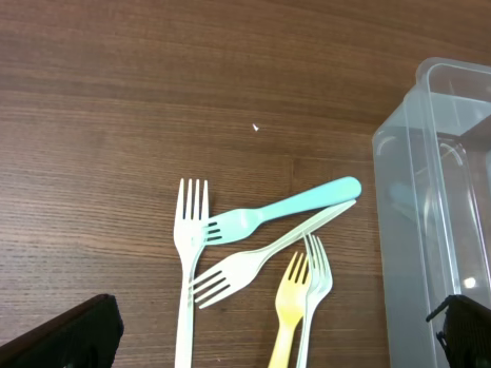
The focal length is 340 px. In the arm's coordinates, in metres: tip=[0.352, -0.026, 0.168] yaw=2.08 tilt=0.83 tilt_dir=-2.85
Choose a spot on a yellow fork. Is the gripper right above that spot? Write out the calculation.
Yellow fork: pixel (291, 294)
Where the gripper would land: (225, 313)
Offset right in the image ≈ 0.050 m
Offset up in the image ≈ 0.014 m
Image right, in the arm's axes = (cos(yaw), sin(yaw)) = (cos(2.08), sin(2.08)) = (-0.487, 0.873)
Image up, in the arm's axes = (-sin(yaw), cos(yaw)) = (-0.873, -0.487)
Move = offset right × image right + offset up × image up = 0.050 × (-0.487, 0.873) + 0.014 × (-0.873, -0.487) = (-0.037, 0.037) m
New position = tip + move = (0.352, -0.026) + (-0.037, 0.037) = (0.315, 0.011) m
Distance to move = √((-0.037)² + 0.037²) = 0.052 m
Lined up (within 0.02 m)? 0.052 ≥ 0.02, so no
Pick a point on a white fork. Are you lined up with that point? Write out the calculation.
White fork: pixel (189, 233)
Where the gripper would land: (225, 313)
Offset right in the image ≈ -0.032 m
Offset up in the image ≈ 0.059 m
Image right, in the arm's axes = (cos(yaw), sin(yaw)) = (cos(2.08), sin(2.08)) = (-0.487, 0.873)
Image up, in the arm's axes = (-sin(yaw), cos(yaw)) = (-0.873, -0.487)
Move = offset right × image right + offset up × image up = -0.032 × (-0.487, 0.873) + 0.059 × (-0.873, -0.487) = (-0.036, -0.057) m
New position = tip + move = (0.352, -0.026) + (-0.036, -0.057) = (0.316, -0.083) m
Distance to move = √((-0.036)² + (-0.057)²) = 0.067 m
Lined up (within 0.02 m)? 0.067 ≥ 0.02, so no
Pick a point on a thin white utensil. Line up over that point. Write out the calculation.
Thin white utensil: pixel (231, 274)
Where the gripper would land: (225, 313)
Offset right in the image ≈ 0.002 m
Offset up in the image ≈ 0.029 m
Image right, in the arm's axes = (cos(yaw), sin(yaw)) = (cos(2.08), sin(2.08)) = (-0.487, 0.873)
Image up, in the arm's axes = (-sin(yaw), cos(yaw)) = (-0.873, -0.487)
Move = offset right × image right + offset up × image up = 0.002 × (-0.487, 0.873) + 0.029 × (-0.873, -0.487) = (-0.026, -0.012) m
New position = tip + move = (0.352, -0.026) + (-0.026, -0.012) = (0.326, -0.038) m
Distance to move = √((-0.026)² + (-0.012)²) = 0.029 m
Lined up to begin with (within 0.02 m)? 0.029 ≥ 0.02, so no
